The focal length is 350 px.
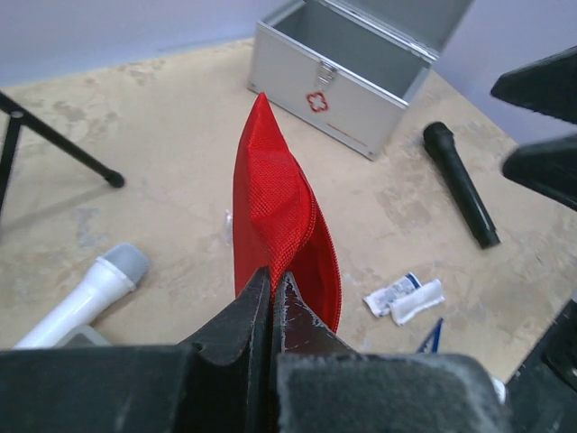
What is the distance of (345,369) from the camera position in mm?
33

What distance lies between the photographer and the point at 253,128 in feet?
0.585

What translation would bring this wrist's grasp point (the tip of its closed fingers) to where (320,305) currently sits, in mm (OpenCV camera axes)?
(21, 19, 28)

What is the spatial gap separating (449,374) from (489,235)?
0.562 meters

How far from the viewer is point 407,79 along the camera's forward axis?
0.609 m

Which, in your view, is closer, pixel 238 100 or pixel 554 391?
pixel 554 391

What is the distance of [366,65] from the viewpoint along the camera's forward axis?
0.629 meters

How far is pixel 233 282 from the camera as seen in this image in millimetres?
414

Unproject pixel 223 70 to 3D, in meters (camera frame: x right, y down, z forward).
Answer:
(-0.125, -0.260, 0.612)

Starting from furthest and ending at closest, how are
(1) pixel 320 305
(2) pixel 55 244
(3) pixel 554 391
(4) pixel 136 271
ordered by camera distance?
(3) pixel 554 391
(2) pixel 55 244
(4) pixel 136 271
(1) pixel 320 305

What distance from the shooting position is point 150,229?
425 mm

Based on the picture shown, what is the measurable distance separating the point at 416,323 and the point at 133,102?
0.508m

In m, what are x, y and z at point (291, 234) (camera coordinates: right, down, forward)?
(-0.001, 0.006, 0.136)

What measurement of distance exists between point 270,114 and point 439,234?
1.383 feet

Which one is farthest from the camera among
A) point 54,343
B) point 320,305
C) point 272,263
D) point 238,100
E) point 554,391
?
point 238,100

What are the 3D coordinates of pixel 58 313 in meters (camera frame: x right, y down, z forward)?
(-0.219, 0.087, 0.322)

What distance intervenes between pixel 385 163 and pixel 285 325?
53.2 cm

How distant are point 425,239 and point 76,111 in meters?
0.536

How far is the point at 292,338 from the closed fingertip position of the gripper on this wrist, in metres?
0.070

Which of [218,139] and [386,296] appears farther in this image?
[218,139]

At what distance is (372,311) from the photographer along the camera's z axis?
0.431 meters

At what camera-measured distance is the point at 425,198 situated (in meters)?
0.564

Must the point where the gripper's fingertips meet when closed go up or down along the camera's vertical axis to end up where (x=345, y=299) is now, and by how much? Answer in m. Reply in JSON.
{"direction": "down", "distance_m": 0.076}

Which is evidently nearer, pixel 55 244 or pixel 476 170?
pixel 55 244

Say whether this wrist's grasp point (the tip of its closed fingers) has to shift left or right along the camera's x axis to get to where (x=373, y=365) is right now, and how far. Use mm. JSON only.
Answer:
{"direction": "right", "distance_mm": 16}

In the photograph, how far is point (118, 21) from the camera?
0.545 meters

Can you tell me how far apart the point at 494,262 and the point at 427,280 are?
0.129 metres
